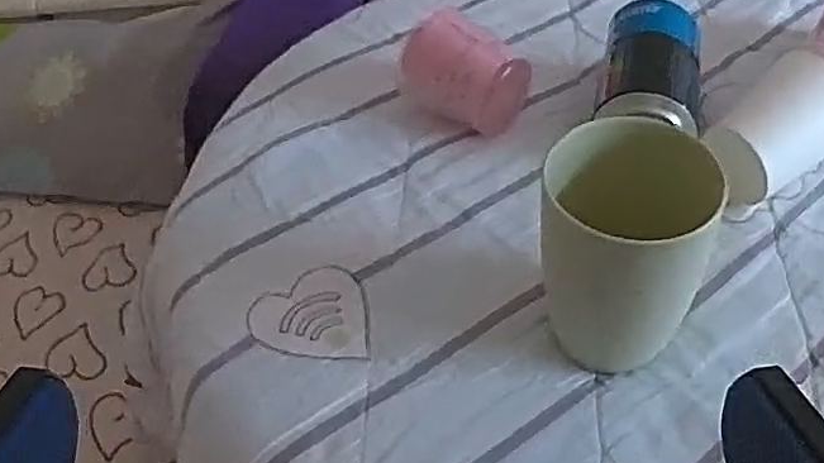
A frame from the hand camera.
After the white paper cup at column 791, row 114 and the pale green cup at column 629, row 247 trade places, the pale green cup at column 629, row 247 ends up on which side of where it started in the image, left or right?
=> right
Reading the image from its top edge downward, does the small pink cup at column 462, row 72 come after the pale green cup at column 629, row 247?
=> no
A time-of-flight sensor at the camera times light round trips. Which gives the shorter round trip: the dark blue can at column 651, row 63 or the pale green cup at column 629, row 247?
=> the pale green cup
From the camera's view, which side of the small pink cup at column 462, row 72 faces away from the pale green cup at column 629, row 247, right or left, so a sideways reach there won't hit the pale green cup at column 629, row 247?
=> left
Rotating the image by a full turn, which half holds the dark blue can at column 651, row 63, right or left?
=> right
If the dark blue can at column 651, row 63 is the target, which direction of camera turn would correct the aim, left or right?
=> right
